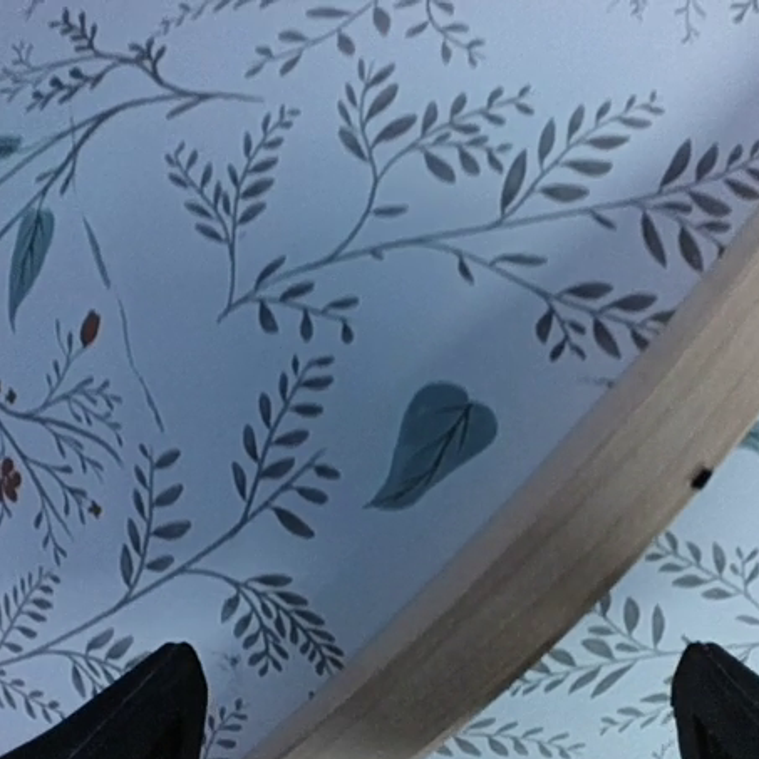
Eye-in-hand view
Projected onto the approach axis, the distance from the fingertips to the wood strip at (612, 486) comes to 1.7 cm.
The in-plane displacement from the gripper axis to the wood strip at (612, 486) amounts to 3.0 cm right and 3.2 cm up.
